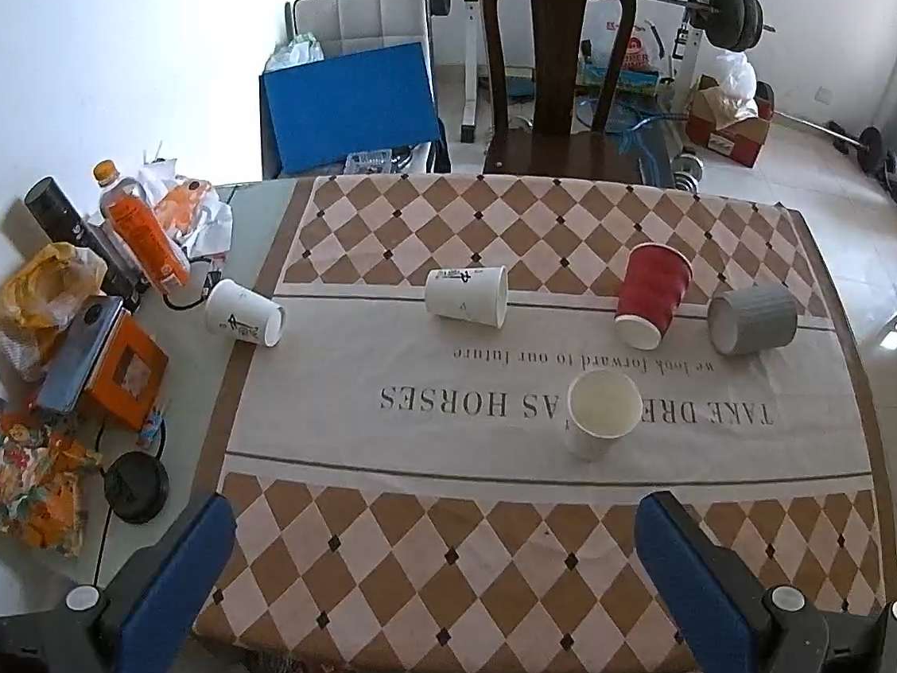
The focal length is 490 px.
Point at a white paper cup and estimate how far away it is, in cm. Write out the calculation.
Location: (474, 295)
Edge pixels: (425, 297), (506, 297)
Apparent size = 506 - 425 = 81 px
True size ≈ 9.8 cm
Depth = focal length * true size / apparent size = 490 * 9.8 / 81 = 59.3 cm
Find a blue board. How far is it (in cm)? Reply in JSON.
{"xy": [332, 108], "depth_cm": 116.0}
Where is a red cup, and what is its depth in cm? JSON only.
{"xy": [659, 274], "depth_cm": 53.6}
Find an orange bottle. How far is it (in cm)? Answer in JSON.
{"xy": [125, 205], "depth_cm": 51.8}
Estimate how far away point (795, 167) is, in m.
1.868
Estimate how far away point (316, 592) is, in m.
0.449
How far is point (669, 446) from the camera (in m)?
0.504
